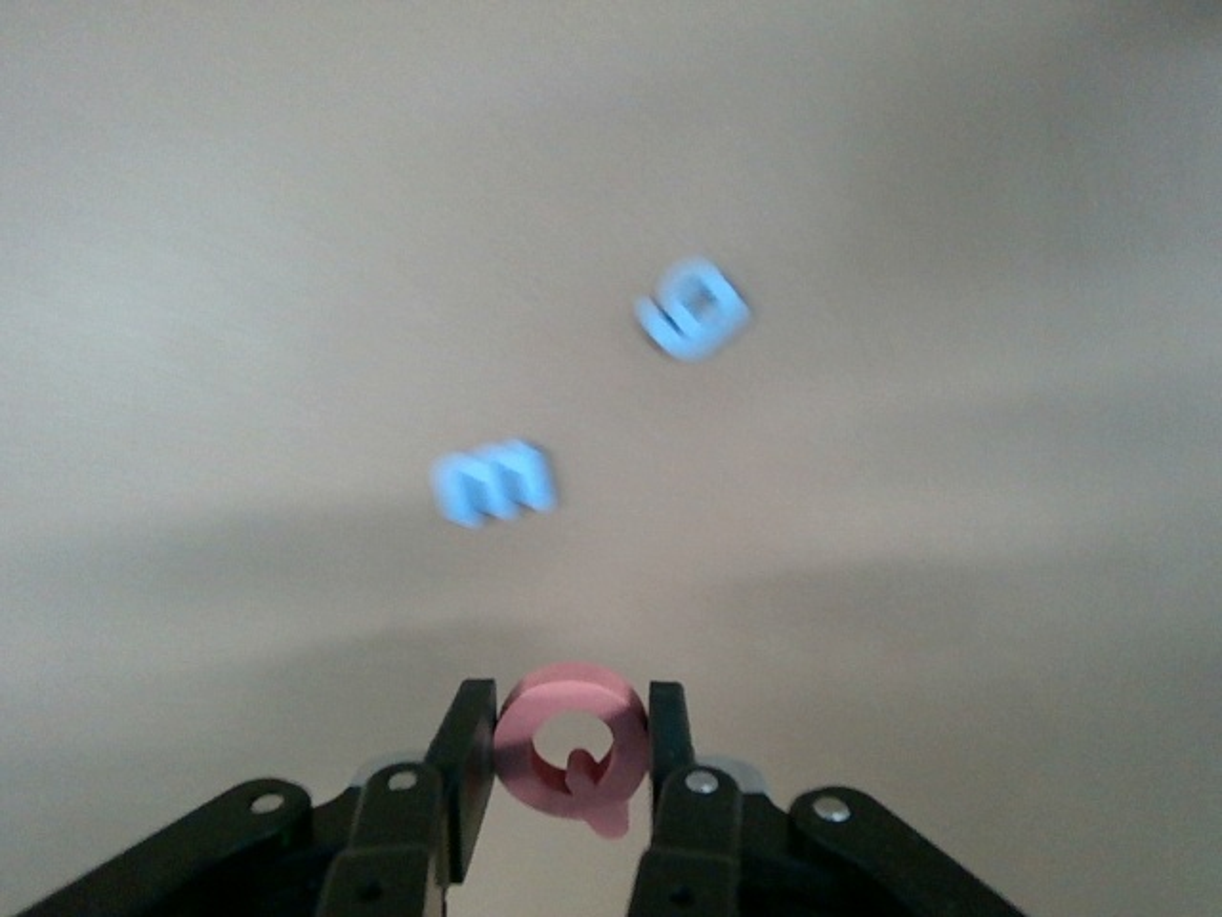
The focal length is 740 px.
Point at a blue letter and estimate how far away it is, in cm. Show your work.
Location: (697, 314)
Edge pixels: (659, 344), (724, 279)
Apparent span = √((724 − 659)² + (344 − 279)²) = 92 px
True span ≈ 3.1 cm
Depth = focal length × true span ÷ apparent span = 740 × 3.1 ÷ 92 = 24.9 cm
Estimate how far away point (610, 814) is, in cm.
14.7
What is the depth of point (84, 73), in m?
0.257
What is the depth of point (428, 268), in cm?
26.4
